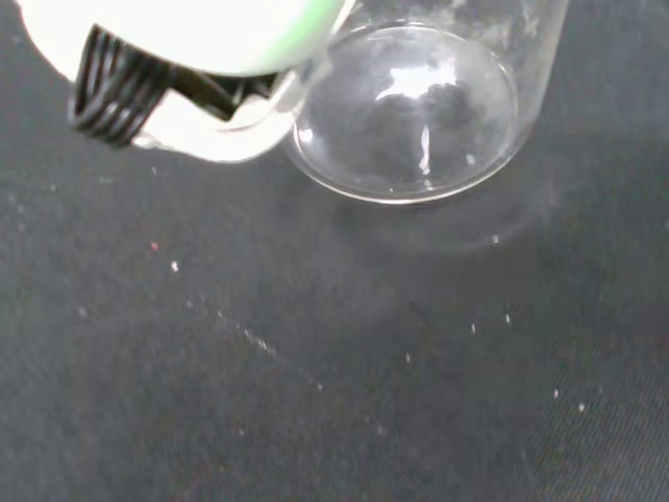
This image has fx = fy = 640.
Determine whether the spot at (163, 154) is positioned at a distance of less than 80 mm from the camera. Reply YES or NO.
NO
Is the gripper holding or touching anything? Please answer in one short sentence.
It is not clear from this view whether the gripper is holding or touching anything.
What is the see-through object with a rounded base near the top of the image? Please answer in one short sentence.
It is a clear container, such as a glass or a beaker.
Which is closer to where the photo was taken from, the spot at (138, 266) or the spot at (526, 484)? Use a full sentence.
Comparing the spot at (138, 266) and the spot at (526, 484), the smaller distance from the camera belongs to the spot at (526, 484).
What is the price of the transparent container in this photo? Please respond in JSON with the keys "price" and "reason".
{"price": null, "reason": "The price cannot be determined from the photo."}
